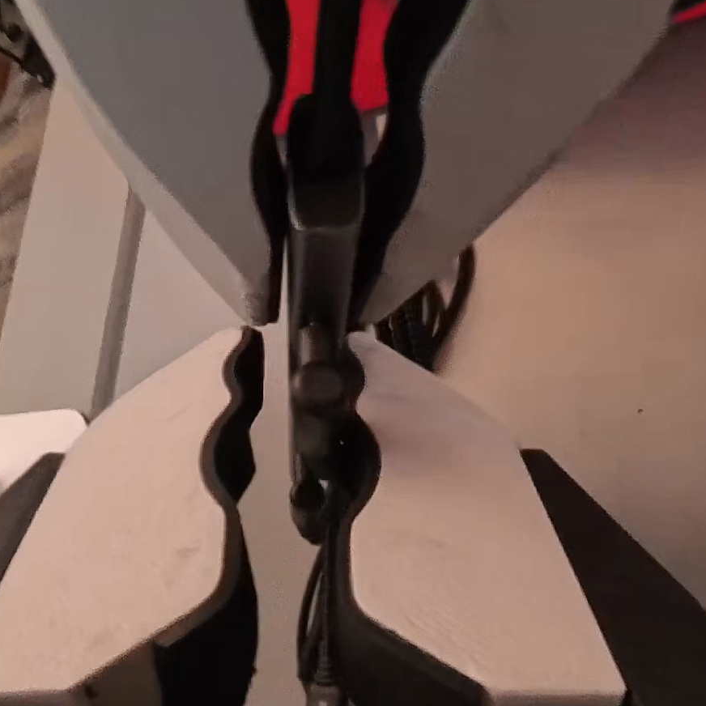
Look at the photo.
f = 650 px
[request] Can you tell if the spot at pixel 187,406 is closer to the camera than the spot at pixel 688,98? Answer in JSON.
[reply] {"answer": true}
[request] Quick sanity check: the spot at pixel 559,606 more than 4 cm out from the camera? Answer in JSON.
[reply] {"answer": true}
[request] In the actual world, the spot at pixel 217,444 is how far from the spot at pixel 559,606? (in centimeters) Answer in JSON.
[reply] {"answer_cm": 5.0}
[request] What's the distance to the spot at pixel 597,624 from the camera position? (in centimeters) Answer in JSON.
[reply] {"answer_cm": 7.1}
